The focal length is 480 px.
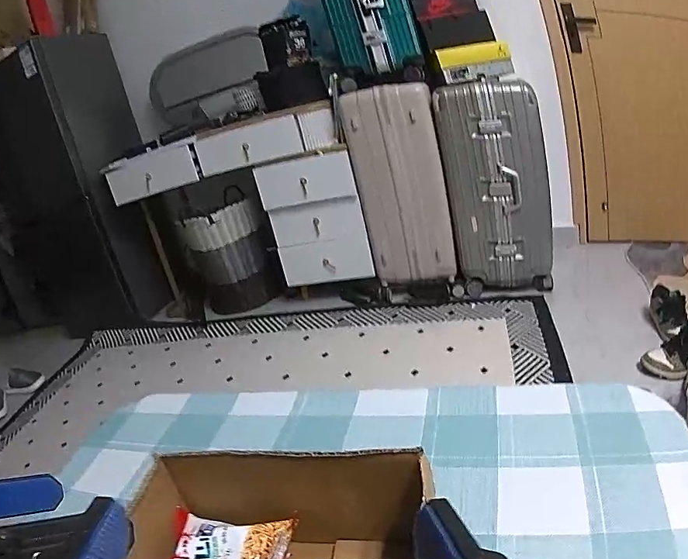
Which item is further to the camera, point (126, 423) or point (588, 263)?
point (588, 263)

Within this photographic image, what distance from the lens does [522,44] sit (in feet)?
6.24

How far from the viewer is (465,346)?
1.59m

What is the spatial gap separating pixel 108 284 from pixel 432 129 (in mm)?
1685

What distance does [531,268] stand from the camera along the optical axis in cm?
179.6

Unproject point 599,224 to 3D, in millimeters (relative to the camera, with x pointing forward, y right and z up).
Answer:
(2171, 1297, 339)

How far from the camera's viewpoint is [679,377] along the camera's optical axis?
1.15 meters

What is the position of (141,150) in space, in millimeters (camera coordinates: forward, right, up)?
(1953, -868, 613)

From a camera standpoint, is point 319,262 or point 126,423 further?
point 319,262

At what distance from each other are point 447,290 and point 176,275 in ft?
4.38

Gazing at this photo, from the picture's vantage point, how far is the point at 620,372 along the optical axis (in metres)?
1.30

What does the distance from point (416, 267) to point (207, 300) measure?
1100mm

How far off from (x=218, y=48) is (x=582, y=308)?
1.93 meters

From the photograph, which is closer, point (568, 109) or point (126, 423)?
point (126, 423)

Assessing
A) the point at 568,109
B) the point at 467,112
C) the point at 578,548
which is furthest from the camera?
the point at 568,109

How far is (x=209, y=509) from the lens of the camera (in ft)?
1.19

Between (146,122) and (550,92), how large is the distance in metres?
2.03

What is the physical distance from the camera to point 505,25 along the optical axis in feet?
6.17

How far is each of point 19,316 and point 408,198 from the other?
8.131 feet

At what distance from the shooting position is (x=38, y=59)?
1730 millimetres

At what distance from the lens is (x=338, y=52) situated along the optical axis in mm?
1705

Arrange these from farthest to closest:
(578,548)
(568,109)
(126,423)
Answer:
(568,109) > (126,423) > (578,548)

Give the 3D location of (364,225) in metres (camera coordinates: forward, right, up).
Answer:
(1.899, 0.086, 0.218)
